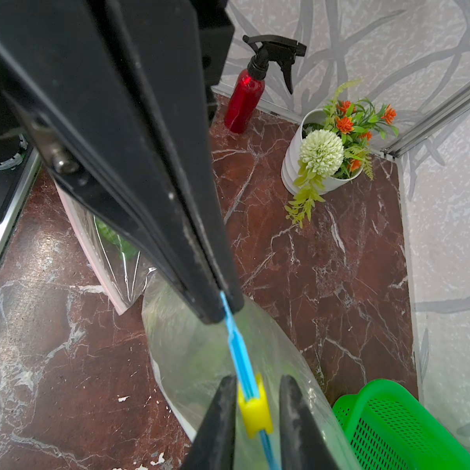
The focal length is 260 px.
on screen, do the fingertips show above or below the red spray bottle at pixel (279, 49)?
The fingertips appear below the red spray bottle at pixel (279, 49) in the image.
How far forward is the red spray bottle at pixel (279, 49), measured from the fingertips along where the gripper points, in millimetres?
The approach-axis offset between the TCP and the red spray bottle at pixel (279, 49) is 392 mm.
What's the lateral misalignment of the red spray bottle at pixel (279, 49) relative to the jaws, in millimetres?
With respect to the gripper tips, the lateral displacement of the red spray bottle at pixel (279, 49) is 29 mm to the right.
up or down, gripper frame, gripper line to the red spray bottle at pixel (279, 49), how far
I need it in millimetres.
The tool-frame vertical offset from the gripper line to the red spray bottle at pixel (279, 49) comes out to 143 mm up.
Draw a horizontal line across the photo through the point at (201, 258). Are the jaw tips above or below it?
In the photo, the jaw tips are below the point at (201, 258).
